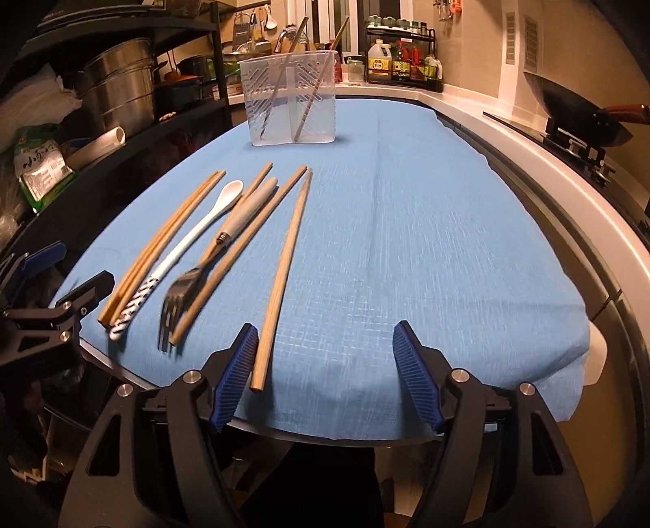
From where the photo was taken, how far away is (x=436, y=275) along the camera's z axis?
15.4 centimetres

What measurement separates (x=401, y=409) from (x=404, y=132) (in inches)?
18.35

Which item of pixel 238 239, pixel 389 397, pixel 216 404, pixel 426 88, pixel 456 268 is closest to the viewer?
pixel 216 404

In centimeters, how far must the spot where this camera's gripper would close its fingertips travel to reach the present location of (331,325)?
0.6

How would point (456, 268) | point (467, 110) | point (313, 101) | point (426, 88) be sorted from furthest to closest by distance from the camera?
point (426, 88)
point (467, 110)
point (313, 101)
point (456, 268)

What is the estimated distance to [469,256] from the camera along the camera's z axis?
0.544 ft

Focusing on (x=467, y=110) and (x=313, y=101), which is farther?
(x=467, y=110)

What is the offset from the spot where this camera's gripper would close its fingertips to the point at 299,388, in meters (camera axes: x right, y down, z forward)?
(-0.014, 0.024, -0.015)

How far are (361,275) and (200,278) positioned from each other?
110 millimetres

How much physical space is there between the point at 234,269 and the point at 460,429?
158 mm

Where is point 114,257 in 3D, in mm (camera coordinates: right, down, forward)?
(-210, -9, 184)

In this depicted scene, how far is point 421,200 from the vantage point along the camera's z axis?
22.2 cm

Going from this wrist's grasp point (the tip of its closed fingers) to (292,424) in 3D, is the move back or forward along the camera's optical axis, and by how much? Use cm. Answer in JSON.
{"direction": "back", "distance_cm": 2.2}

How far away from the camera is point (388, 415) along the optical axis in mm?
102

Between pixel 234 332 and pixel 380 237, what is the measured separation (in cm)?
12.2

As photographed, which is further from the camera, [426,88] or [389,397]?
[426,88]

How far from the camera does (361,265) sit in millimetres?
164

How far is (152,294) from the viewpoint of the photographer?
151 millimetres

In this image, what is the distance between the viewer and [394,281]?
0.152 meters

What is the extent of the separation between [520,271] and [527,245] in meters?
0.046

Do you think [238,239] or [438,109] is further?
[438,109]

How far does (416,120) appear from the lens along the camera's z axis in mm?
509

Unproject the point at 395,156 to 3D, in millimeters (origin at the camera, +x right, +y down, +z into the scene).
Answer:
(97, -151, 310)

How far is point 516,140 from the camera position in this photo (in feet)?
0.900

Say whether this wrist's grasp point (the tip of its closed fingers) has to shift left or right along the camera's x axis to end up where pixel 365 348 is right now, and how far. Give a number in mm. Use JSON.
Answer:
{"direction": "right", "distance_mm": 20}

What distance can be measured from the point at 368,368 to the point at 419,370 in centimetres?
3.8

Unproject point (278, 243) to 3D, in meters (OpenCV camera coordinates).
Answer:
(-0.034, -0.017, 0.184)
